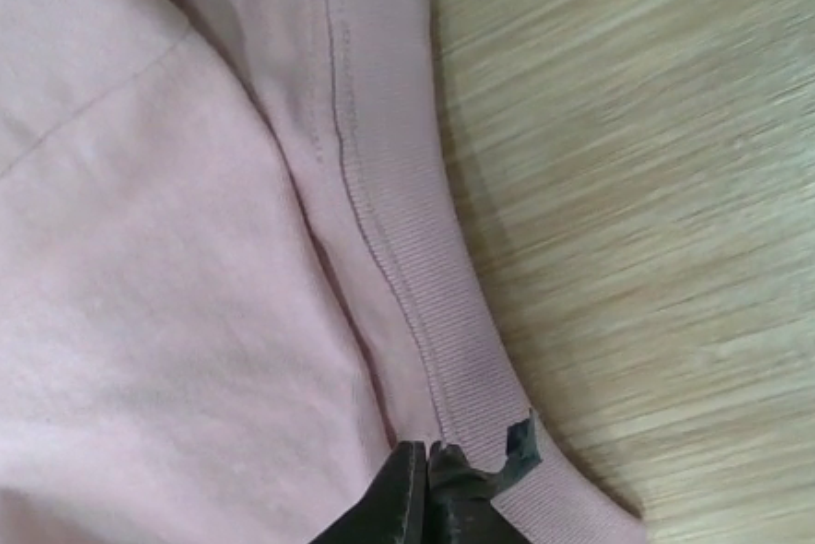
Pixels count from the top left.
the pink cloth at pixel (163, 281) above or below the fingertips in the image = above
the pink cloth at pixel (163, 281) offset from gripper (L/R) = 6.7 cm left
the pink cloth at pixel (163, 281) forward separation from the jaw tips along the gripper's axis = 5.1 cm
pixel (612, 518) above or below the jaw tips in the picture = below
